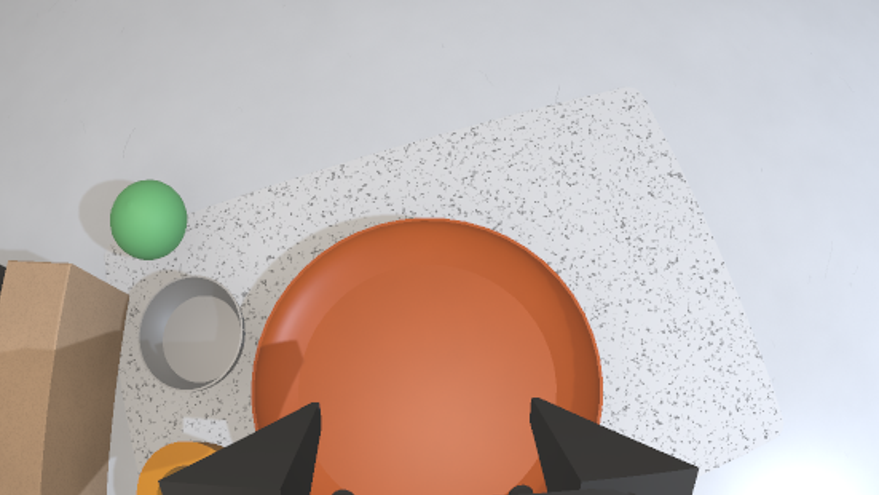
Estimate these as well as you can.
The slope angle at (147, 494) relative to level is 0°.
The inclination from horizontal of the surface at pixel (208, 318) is 0°.
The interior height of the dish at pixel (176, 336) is 1.4 centimeters.
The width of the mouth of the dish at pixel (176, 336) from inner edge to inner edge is 5.2 centimeters.
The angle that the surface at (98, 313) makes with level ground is 90°.
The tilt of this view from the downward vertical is 20°.
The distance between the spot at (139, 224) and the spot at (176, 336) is 5.7 centimeters.
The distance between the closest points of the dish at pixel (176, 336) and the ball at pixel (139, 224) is 1.6 centimeters.
